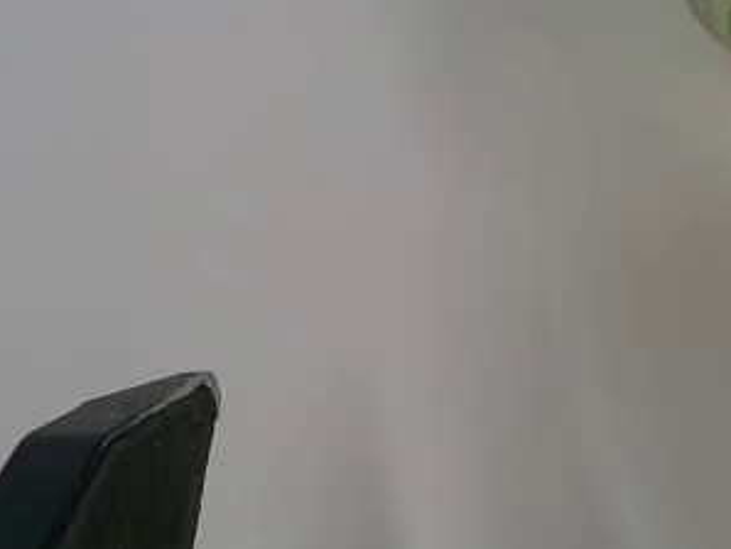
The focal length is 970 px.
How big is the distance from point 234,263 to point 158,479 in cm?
10.7

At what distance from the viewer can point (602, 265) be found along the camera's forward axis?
0.174 m

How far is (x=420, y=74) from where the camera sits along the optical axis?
8.16 inches

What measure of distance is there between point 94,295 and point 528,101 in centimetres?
9.4

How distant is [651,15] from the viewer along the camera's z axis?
20.4 centimetres

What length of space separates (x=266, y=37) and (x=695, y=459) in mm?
132

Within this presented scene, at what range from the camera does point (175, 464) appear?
0.090 metres

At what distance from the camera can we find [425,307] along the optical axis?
6.94 inches

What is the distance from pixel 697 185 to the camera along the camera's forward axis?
17.9 centimetres

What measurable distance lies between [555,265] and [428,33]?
0.067m

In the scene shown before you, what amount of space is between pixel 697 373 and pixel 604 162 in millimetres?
48

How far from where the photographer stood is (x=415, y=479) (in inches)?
6.27

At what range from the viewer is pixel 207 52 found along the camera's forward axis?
0.729 feet

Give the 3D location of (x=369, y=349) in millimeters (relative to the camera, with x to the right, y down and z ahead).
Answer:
(1, 14, 174)

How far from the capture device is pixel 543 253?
0.583 feet

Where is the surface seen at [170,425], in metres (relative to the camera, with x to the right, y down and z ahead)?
(-0.018, 0.014, 0.090)

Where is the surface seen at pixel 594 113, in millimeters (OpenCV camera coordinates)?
(47, -32, 193)

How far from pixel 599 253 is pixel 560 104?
0.123 ft
